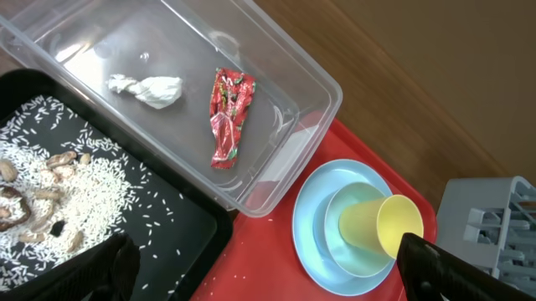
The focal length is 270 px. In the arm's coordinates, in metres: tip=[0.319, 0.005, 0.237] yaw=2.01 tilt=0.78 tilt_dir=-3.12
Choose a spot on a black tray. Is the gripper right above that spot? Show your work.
Black tray: at (198, 233)
Going straight down, the gripper lands at: (188, 226)
Gap right in the image ≈ 0.011 m
Gap up in the image ≈ -0.009 m
Image right, in the arm's axes = (cos(yaw), sin(yaw)) = (cos(2.01), sin(2.01)) = (-0.425, 0.905)
Image up, in the arm's axes = (-sin(yaw), cos(yaw)) = (-0.905, -0.425)
Move = gap right × image right + gap up × image up = 0.011 × (-0.425, 0.905) + (-0.009) × (-0.905, -0.425) = (0.003, 0.014) m
New position = tip + move = (0.319, 0.005) + (0.003, 0.014) = (0.322, 0.019) m
Distance to move = √(0.003² + 0.014²) = 0.014 m
Lined up (within 0.02 m)? 0.014 < 0.02, so yes
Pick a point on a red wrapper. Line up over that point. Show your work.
Red wrapper: at (233, 90)
Going straight down, the gripper lands at: (188, 226)
Gap right in the image ≈ 0.043 m
Gap up in the image ≈ 0.174 m
Image right, in the arm's axes = (cos(yaw), sin(yaw)) = (cos(2.01), sin(2.01)) = (-0.425, 0.905)
Image up, in the arm's axes = (-sin(yaw), cos(yaw)) = (-0.905, -0.425)
Move = gap right × image right + gap up × image up = 0.043 × (-0.425, 0.905) + 0.174 × (-0.905, -0.425) = (-0.176, -0.035) m
New position = tip + move = (0.319, 0.005) + (-0.176, -0.035) = (0.143, -0.030) m
Distance to move = √((-0.176)² + (-0.035)²) = 0.179 m
Already lined up (within 0.02 m)? 0.179 ≥ 0.02, so no
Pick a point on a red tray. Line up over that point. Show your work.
Red tray: at (257, 272)
Going straight down, the gripper lands at: (188, 226)
Gap right in the image ≈ 0.087 m
Gap up in the image ≈ -0.056 m
Image right, in the arm's axes = (cos(yaw), sin(yaw)) = (cos(2.01), sin(2.01)) = (-0.425, 0.905)
Image up, in the arm's axes = (-sin(yaw), cos(yaw)) = (-0.905, -0.425)
Move = gap right × image right + gap up × image up = 0.087 × (-0.425, 0.905) + (-0.056) × (-0.905, -0.425) = (0.014, 0.103) m
New position = tip + move = (0.319, 0.005) + (0.014, 0.103) = (0.333, 0.108) m
Distance to move = √(0.014² + 0.103²) = 0.104 m
Already lined up (within 0.02 m)? 0.104 ≥ 0.02, so no
